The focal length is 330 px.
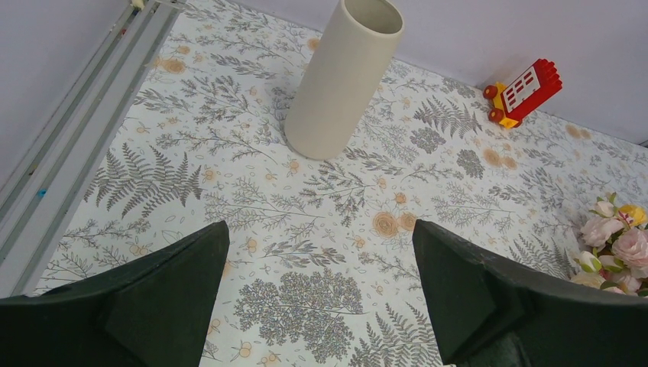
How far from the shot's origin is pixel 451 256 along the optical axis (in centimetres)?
10.5

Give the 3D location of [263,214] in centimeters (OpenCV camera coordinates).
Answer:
(-8.1, 3.5, 42.6)

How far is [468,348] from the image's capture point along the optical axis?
0.305ft

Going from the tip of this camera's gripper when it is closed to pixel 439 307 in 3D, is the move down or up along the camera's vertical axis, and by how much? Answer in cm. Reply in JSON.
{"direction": "down", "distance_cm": 2.4}

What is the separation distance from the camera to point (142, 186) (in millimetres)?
395

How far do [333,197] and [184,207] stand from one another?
197 millimetres

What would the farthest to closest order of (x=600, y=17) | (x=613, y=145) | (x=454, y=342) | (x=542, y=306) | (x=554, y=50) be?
(x=613, y=145) > (x=554, y=50) > (x=600, y=17) > (x=454, y=342) > (x=542, y=306)

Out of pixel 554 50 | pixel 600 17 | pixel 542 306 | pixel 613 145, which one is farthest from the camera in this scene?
pixel 613 145

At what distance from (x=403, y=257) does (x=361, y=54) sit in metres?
0.276

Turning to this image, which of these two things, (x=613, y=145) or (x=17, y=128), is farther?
(x=613, y=145)

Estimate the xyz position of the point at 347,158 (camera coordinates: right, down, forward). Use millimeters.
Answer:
(34, -44, 509)

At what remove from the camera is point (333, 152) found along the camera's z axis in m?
0.473

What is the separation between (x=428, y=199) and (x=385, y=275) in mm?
153

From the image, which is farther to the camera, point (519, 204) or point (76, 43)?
point (519, 204)

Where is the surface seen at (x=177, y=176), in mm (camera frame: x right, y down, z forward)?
(-187, -14, 414)

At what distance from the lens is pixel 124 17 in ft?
1.730

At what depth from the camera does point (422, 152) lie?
0.565 meters

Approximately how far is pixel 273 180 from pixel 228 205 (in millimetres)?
71

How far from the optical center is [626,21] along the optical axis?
570 millimetres

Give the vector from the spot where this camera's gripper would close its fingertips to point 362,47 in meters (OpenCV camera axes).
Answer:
(0.039, -0.156, 0.174)

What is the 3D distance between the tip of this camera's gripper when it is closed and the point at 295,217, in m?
0.292

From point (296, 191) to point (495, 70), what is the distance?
1.703 ft

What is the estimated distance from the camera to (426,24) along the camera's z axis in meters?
0.609

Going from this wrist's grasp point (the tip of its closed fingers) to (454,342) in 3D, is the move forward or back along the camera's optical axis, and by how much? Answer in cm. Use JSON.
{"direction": "back", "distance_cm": 4.6}

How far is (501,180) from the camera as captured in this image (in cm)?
59.4

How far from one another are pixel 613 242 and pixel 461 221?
275 mm

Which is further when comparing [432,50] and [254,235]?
[432,50]
